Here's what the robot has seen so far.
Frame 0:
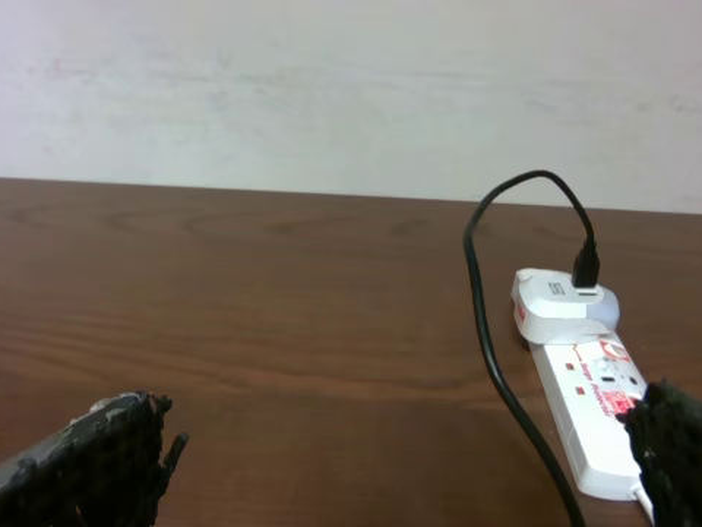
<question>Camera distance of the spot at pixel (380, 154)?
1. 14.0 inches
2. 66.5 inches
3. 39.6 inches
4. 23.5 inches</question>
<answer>4</answer>
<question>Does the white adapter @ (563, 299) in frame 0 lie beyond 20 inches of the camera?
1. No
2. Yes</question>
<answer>1</answer>
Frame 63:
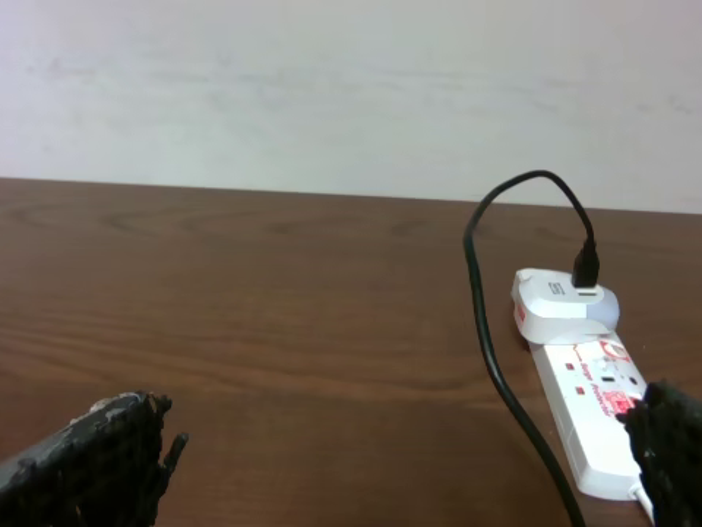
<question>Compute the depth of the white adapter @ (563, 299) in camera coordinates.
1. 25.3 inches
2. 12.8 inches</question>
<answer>2</answer>
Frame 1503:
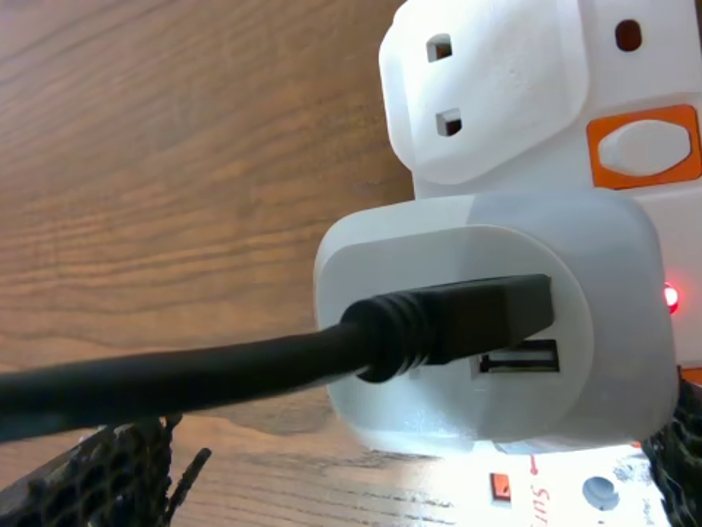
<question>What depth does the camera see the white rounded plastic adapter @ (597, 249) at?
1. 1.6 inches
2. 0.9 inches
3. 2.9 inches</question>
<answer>3</answer>
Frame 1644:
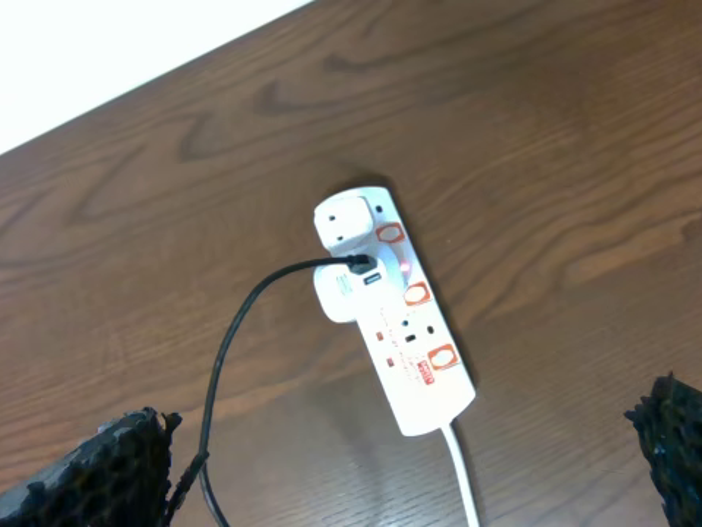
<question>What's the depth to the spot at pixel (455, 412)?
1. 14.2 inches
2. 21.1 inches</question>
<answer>1</answer>
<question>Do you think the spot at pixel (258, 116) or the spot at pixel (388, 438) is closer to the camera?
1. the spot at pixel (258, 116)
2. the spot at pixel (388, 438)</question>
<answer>2</answer>
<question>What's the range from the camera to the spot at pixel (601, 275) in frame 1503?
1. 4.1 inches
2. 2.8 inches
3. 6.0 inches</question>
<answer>2</answer>
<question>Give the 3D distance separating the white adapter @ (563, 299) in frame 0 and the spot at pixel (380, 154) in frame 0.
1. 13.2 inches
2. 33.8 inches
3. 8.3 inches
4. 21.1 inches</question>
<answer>1</answer>
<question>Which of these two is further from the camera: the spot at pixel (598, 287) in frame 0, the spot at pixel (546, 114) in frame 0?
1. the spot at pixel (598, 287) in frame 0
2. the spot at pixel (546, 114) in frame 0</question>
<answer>2</answer>
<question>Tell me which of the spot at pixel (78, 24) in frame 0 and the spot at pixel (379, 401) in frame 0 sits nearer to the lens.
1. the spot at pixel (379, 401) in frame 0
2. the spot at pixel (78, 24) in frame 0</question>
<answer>1</answer>
